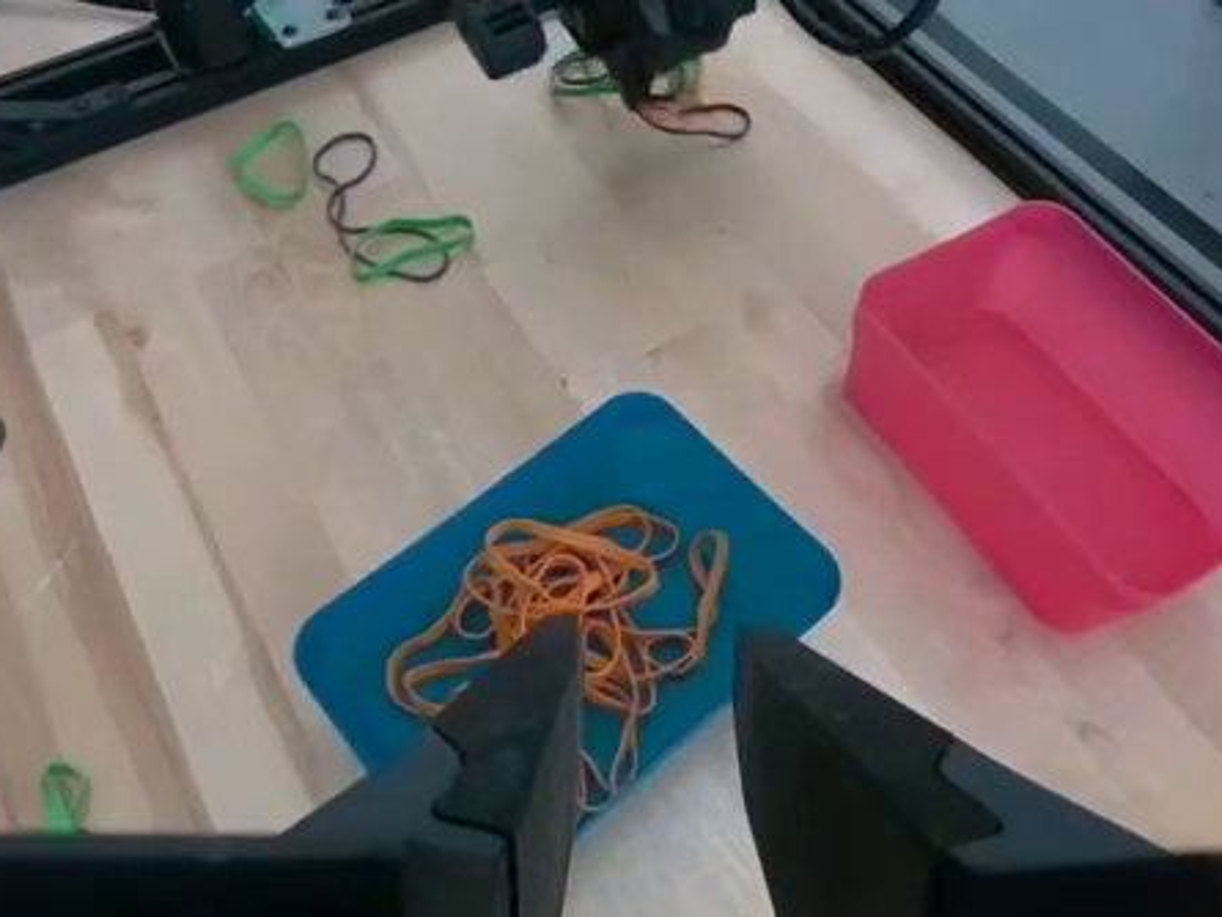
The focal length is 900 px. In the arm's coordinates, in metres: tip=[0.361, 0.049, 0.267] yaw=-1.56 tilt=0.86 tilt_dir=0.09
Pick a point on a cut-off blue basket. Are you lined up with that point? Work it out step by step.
Cut-off blue basket: at (635, 457)
Where the gripper would land if lowered straight down: (665, 875)
Gap right in the image ~ -0.006 m
Gap up in the image ~ 0.174 m
Image right, in the arm's axes = (cos(yaw), sin(yaw)) = (cos(-1.56), sin(-1.56)) = (0.011, -1.000)
Image up, in the arm's axes = (-sin(yaw), cos(yaw)) = (1.000, 0.011)
Move = gap right * image right + gap up * image up = -0.006 * (0.011, -1.000) + 0.174 * (1.000, 0.011) = (0.174, 0.008) m
Target = tip + move = (0.361, 0.049) + (0.174, 0.008) = (0.535, 0.057) m
Length of the move = sqrt(0.174**2 + 0.008**2) = 0.174 m
Lined up (within 0.02 m)? 0.174 >= 0.02, so no
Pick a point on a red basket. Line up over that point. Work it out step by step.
Red basket: at (1110, 454)
Where the gripper would land if lowered straight down: (665, 875)
Gap right in the image ~ 0.229 m
Gap up in the image ~ 0.194 m
Image right, in the arm's axes = (cos(yaw), sin(yaw)) = (cos(-1.56), sin(-1.56)) = (0.011, -1.000)
Image up, in the arm's axes = (-sin(yaw), cos(yaw)) = (1.000, 0.011)
Move = gap right * image right + gap up * image up = 0.229 * (0.011, -1.000) + 0.194 * (1.000, 0.011) = (0.197, -0.227) m
Target = tip + move = (0.361, 0.049) + (0.197, -0.227) = (0.558, -0.178) m
Length of the move = sqrt(0.197**2 + (-0.227)**2) = 0.301 m
Lined up already (within 0.02 m)? 0.301 >= 0.02, so no
